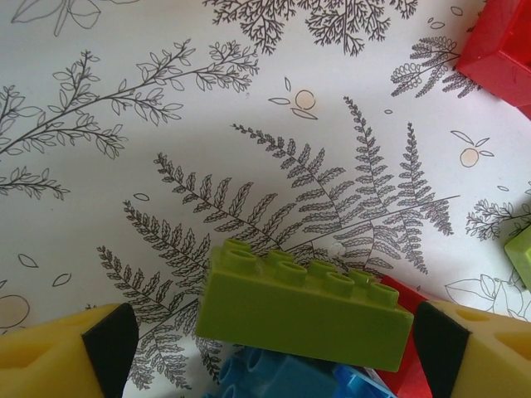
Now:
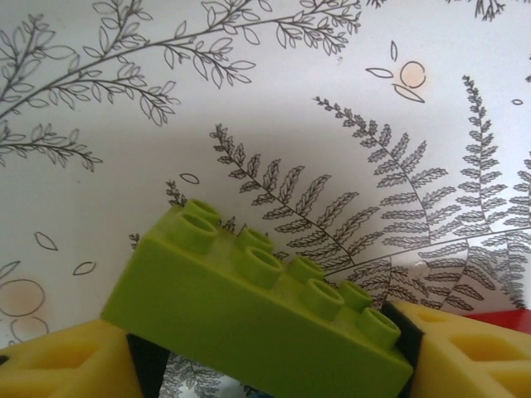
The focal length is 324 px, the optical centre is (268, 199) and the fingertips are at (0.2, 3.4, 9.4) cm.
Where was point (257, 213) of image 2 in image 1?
[199, 218]
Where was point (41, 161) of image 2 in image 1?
[19, 196]
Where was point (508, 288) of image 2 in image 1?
[410, 256]
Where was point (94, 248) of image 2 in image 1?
[69, 261]
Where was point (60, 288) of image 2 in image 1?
[42, 298]
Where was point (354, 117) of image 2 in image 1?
[265, 136]
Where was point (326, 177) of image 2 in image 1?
[250, 184]
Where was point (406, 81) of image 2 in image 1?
[301, 105]
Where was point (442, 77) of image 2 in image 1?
[328, 99]
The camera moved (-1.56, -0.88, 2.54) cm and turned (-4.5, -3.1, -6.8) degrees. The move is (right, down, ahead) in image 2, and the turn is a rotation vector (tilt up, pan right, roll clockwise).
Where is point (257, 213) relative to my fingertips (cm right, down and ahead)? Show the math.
In image 1: (199, 218)
Lens distortion: small
With the camera's turn undone = (199, 218) rotated by (4.5, 3.1, 6.8) degrees = (217, 185)
Disparity in x = 217 - 257 = -40 px
Pixels from centre = 217 - 268 = -51 px
Depth = (focal length · move right - pixels from centre · move ahead) / disparity = (324 · (-1.56) - (-51) · 2.54) / (-40) = (-505.44 - (-129.54)) / (-40) = -375.9 / (-40) = 9.4 cm
Right of the camera = (x - centre x) · depth / focal length = (257 - 268) · 9.4 / 324 = -0.3 cm
Down from the camera = (y - centre y) · depth / focal length = (213 - 199) · 9.4 / 324 = 0.4 cm
Offset = (right, down, depth) - fingertips = (-0.3, 0.4, 9.4) - (0.2, 3.4, 9.4) = (-0.5, -3.0, 0.0) cm
If I closed now, would that point be between the fingertips? no
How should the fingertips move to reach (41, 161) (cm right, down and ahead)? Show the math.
In image 1: (19, 196)
Lens distortion: small
With the camera's turn undone = (19, 196) rotated by (4.5, 3.1, 6.8) degrees = (48, 144)
Disparity in y = 144 - 161 = -17 px
Pixels from centre = 144 - 199 = -55 px
Depth = (focal length · move down - pixels from centre · move ahead) / disparity = (324 · (-0.88) - (-55) · 2.54) / (-17) = (-285.12 - (-139.7)) / (-17) = -145.42 / (-17) = 8.6 cm
Right of the camera = (x - centre x) · depth / focal length = (41 - 268) · 8.6 / 324 = -6.0 cm
Down from the camera = (y - centre y) · depth / focal length = (161 - 199) · 8.6 / 324 = -1.0 cm
Offset = (right, down, depth) - fingertips = (-6.0, -1.0, 8.6) - (0.2, 3.4, 9.4) = (-6.2, -4.4, -0.8) cm
If I closed now, would that point be between the fingertips? no
